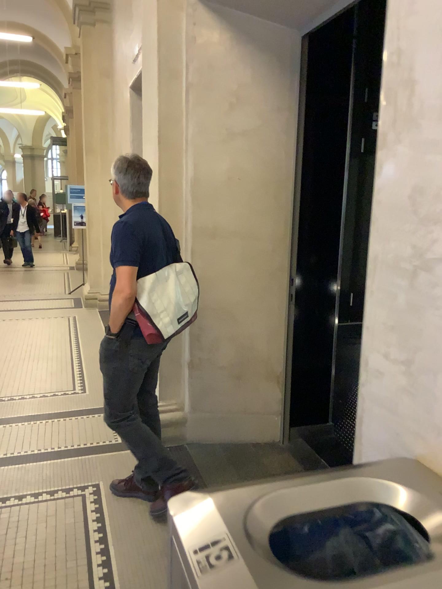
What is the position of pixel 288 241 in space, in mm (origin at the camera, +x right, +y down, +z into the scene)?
(408, -317, 3031)

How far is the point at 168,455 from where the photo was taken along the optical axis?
7.89 feet

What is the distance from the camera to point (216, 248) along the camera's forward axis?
303cm

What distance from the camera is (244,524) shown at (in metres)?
0.84

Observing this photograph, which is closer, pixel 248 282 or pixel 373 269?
pixel 373 269

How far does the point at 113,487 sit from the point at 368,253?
82.0 inches

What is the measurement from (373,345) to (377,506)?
414 millimetres

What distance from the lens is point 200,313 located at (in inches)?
121

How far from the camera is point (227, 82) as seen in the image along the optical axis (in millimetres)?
2854

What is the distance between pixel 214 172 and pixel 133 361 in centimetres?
127

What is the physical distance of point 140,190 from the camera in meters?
2.33

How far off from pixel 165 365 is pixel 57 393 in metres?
1.31

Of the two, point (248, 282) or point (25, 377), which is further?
point (25, 377)

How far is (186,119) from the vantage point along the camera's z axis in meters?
2.89

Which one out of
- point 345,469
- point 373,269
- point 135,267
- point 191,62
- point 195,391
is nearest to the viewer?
point 345,469

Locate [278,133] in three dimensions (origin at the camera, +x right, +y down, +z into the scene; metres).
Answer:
(0.34, -0.95, 2.92)

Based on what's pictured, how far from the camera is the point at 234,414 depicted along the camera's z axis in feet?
10.6

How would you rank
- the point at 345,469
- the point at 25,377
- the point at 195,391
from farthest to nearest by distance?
the point at 25,377
the point at 195,391
the point at 345,469

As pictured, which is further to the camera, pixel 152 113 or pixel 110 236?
pixel 152 113

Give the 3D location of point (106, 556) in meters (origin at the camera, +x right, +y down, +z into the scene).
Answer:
(-0.52, 1.18, 2.18)

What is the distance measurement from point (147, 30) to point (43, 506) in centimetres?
279

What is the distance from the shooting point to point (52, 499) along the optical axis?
2.59 metres

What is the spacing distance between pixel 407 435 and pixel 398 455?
0.26 feet
